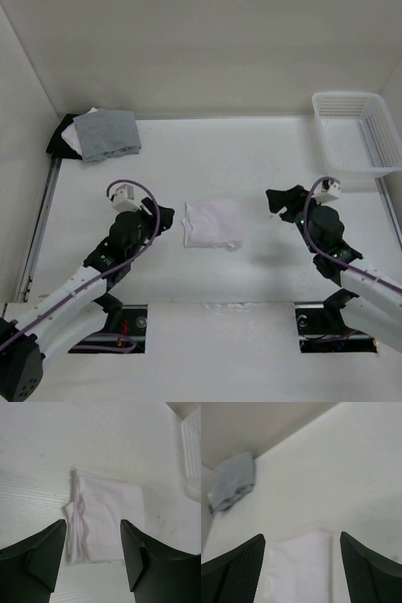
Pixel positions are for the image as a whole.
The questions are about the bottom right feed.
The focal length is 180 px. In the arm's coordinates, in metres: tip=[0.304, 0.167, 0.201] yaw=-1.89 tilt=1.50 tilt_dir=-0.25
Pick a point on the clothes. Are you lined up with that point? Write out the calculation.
Clothes: pixel (297, 577)
Going straight down, the gripper lands at: (385, 578)
Offset right in the picture: about -0.164 m
Offset up in the picture: about 0.031 m
Picture right, in the arm's axes = (cos(yaw), sin(yaw)) = (cos(-1.89), sin(-1.89)) = (-0.314, -0.949)
Picture up, in the arm's axes = (-sin(yaw), cos(yaw)) = (0.949, -0.314)
Move = offset right * picture right + offset up * picture up = -0.164 * (-0.314, -0.949) + 0.031 * (0.949, -0.314) = (0.081, 0.146) m
New position = tip + move = (0.304, 0.167) + (0.081, 0.146) = (0.385, 0.313) m
Length of the move = sqrt(0.081^2 + 0.146^2) = 0.167 m
Lined up (within 0.02 m)? 0.167 >= 0.02, so no
